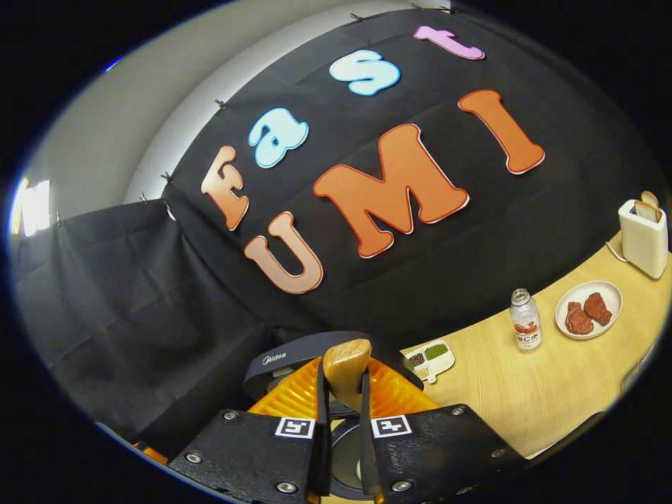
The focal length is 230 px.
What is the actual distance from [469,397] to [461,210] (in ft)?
1.767

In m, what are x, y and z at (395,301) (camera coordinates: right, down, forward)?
(0.188, 0.178, 0.684)

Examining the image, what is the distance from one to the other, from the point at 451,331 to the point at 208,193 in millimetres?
1089

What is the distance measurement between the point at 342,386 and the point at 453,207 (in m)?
0.578

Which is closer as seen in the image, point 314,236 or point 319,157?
point 319,157

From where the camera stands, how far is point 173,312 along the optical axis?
64.9cm

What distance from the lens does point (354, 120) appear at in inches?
21.14

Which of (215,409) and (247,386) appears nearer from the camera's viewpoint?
(247,386)

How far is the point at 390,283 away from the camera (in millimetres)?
668

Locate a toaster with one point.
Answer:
(645, 238)

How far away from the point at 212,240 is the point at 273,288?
353 millimetres

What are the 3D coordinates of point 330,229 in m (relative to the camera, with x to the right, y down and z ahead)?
(-0.018, -0.075, 0.670)

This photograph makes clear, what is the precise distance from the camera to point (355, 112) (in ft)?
1.727

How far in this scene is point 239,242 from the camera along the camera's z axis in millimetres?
809

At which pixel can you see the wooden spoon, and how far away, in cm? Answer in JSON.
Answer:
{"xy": [346, 364], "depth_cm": 11.0}

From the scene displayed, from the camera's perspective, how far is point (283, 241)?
746 millimetres

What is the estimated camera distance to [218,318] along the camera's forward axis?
30.75 inches

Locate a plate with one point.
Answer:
(590, 311)

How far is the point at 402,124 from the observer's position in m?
0.500

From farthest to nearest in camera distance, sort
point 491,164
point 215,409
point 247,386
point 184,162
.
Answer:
point 184,162
point 215,409
point 491,164
point 247,386

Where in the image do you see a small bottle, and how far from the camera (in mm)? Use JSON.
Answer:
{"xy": [526, 320], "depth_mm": 312}
